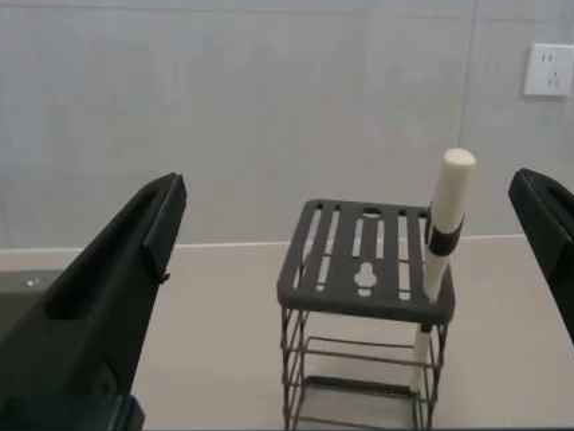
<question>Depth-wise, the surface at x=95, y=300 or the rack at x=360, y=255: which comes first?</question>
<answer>The surface at x=95, y=300</answer>
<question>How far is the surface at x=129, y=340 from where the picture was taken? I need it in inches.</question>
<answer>Roughly 3.7 in</answer>
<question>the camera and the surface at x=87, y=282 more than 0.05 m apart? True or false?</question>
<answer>True</answer>
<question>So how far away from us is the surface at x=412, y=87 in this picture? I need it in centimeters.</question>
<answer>Roughly 69.6 cm</answer>
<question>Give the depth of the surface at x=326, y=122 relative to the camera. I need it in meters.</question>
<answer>Roughly 0.709 m</answer>
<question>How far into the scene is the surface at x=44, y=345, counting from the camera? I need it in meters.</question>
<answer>Roughly 0.075 m</answer>
